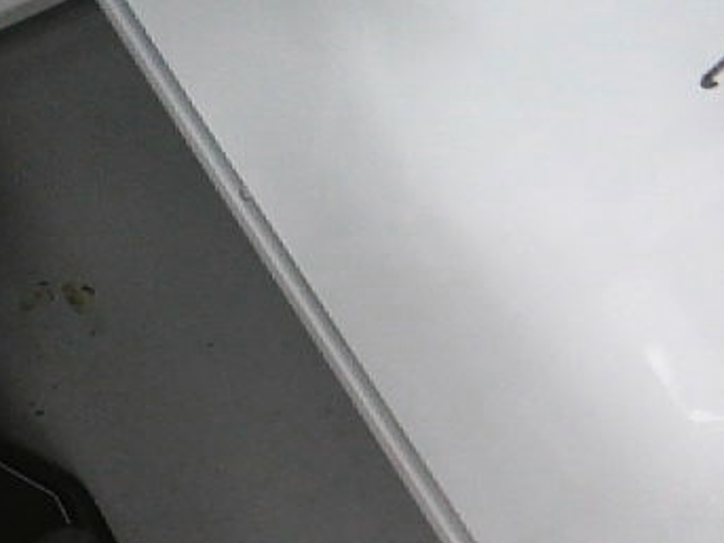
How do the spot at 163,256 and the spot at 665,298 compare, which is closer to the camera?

the spot at 665,298

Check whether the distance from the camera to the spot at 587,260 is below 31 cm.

no

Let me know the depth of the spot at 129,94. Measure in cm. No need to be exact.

133 cm

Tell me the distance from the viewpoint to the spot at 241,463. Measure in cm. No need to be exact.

118 cm

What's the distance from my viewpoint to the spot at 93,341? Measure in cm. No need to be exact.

122 cm

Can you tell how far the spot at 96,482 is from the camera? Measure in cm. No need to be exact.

116 cm

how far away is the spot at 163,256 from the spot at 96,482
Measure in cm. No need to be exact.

28 cm

